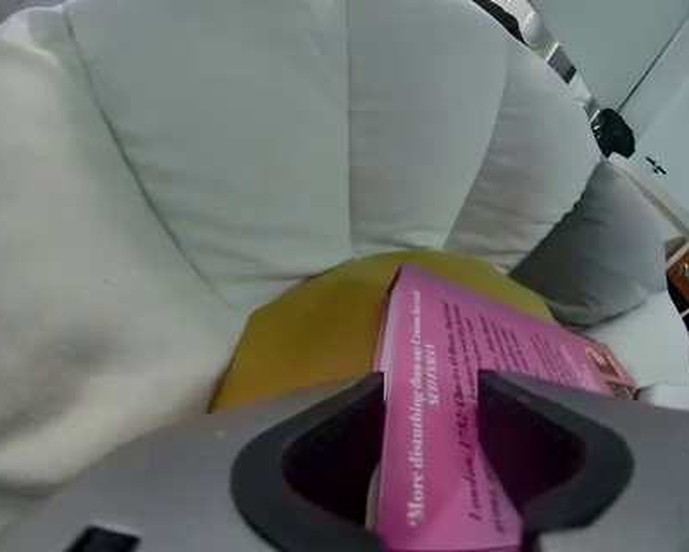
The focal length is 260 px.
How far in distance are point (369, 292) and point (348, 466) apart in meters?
0.149

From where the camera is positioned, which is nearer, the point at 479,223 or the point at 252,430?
the point at 252,430

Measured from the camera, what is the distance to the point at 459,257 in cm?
28.8

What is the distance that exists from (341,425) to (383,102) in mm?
252

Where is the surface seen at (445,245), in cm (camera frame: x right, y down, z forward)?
(12.6, -3.8, 31.0)

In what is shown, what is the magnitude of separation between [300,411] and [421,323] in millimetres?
72

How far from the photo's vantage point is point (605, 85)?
0.708 metres

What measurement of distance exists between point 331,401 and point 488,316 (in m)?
0.100

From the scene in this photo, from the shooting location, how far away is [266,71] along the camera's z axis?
16.5 centimetres

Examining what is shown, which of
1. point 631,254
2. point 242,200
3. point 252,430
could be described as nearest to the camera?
point 252,430

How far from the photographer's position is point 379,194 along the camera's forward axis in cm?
25.4

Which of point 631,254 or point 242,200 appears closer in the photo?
point 242,200

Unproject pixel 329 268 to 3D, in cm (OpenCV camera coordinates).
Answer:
(-1.4, -0.7, 25.0)

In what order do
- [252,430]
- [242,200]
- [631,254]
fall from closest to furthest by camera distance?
[252,430] → [242,200] → [631,254]

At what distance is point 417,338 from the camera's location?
0.116 metres

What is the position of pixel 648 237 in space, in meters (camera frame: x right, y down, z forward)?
(0.439, -0.047, 0.212)

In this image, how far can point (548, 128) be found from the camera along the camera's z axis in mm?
232

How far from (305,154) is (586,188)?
0.387 m

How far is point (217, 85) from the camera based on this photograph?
153 millimetres

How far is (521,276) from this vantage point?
312 mm

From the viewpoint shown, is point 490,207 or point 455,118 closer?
point 455,118

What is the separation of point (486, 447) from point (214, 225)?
0.671 feet

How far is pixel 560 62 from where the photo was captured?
1.943ft
